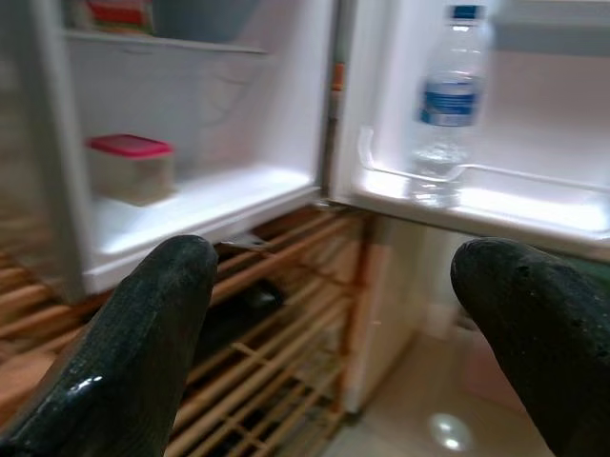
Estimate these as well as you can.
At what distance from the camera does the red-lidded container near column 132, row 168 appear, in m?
It's about 0.451 metres away.

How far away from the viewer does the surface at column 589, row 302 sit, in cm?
Its depth is about 6.4 centimetres.

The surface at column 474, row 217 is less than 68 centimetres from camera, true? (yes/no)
yes

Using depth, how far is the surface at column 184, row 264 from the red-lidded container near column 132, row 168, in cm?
41.5 centimetres

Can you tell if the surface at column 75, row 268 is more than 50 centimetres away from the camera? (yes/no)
no

